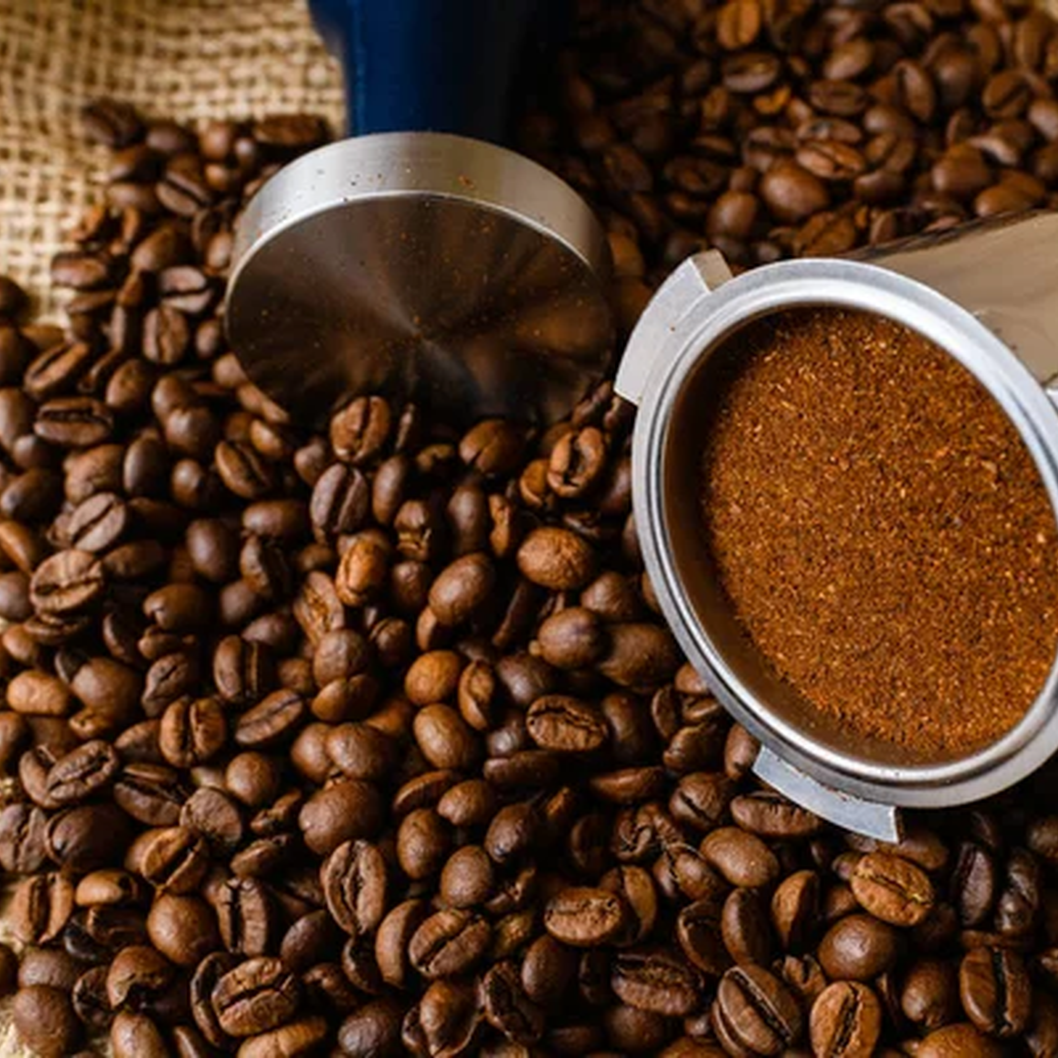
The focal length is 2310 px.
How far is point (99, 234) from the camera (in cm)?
37.1
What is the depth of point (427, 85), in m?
0.33
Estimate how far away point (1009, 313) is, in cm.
25.9
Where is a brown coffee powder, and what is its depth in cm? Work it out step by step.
Location: (882, 532)
Edge pixels: (776, 316), (987, 739)
Size in pixels = √((987 − 776)² + (739 − 316)²) = 473 px
Real size ≈ 5.8 cm
Depth = focal length × real size / size in pixels = 2310 × 5.8 / 473 = 28.3 cm
